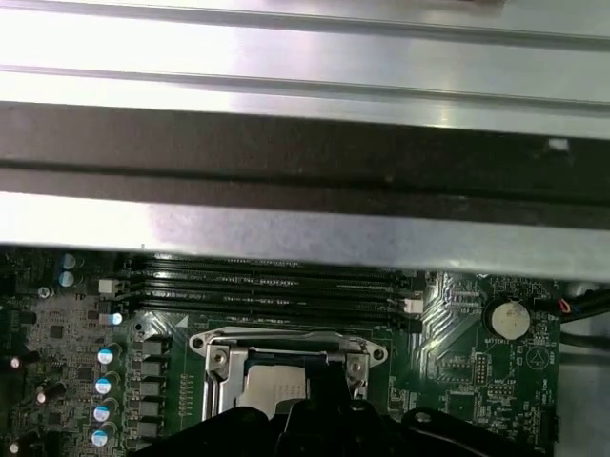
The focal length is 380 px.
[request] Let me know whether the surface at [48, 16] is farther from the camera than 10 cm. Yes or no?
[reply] Yes
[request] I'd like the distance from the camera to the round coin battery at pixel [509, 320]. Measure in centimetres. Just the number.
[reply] 19.2
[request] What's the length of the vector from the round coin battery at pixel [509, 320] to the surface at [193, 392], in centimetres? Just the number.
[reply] 16.7
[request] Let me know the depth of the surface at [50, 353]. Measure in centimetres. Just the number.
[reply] 19.6
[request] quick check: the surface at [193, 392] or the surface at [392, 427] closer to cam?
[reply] surface at [392, 427]
